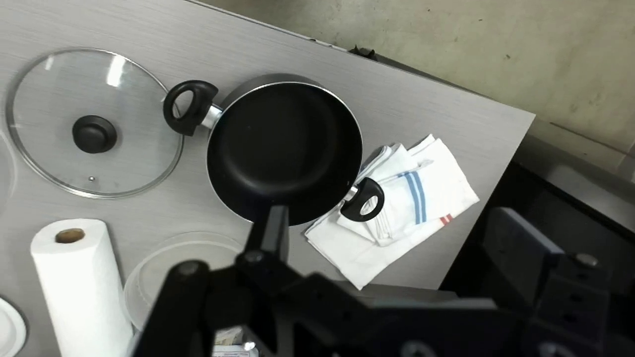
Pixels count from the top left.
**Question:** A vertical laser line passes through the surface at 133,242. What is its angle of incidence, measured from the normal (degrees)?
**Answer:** 0 deg.

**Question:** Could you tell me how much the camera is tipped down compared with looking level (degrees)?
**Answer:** 61 deg.

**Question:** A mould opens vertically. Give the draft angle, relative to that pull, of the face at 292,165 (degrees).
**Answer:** 86 deg.

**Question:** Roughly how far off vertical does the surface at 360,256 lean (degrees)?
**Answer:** 81 deg.

